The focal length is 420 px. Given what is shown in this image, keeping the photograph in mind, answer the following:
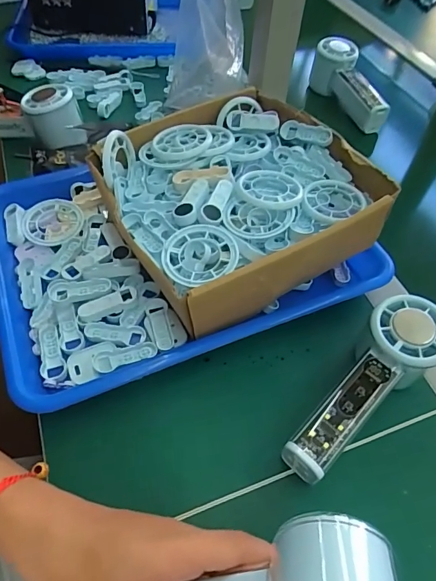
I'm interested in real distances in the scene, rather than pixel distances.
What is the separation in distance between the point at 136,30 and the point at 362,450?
0.694 metres

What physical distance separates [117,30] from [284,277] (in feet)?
1.909

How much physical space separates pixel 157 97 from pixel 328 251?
1.207ft

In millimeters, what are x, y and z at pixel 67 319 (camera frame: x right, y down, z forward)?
(-128, 25, 352)

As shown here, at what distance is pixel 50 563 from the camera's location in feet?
0.677

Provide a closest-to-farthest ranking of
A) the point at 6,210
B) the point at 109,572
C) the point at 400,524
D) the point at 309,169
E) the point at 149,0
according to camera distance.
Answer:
the point at 109,572
the point at 400,524
the point at 309,169
the point at 6,210
the point at 149,0

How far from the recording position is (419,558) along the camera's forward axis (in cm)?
28.3

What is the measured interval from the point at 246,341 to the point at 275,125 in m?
0.209

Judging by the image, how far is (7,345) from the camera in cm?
32.4

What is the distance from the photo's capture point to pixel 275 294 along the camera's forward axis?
343 millimetres

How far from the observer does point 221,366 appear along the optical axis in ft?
1.136

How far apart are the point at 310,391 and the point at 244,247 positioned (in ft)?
0.447

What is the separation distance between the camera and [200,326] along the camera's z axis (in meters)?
0.321

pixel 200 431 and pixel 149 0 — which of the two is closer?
pixel 200 431

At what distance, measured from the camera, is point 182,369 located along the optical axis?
0.348m

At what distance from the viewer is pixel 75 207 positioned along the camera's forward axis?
42.5 cm

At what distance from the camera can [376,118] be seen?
0.524 m

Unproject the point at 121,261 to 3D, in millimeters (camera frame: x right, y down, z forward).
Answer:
(-88, -27, 380)

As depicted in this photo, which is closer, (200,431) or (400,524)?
(400,524)

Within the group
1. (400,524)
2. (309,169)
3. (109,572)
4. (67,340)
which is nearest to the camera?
(109,572)

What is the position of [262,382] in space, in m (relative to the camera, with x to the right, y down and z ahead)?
(0.037, 0.077, 0.351)

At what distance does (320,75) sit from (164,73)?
0.229 m

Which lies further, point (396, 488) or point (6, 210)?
point (6, 210)
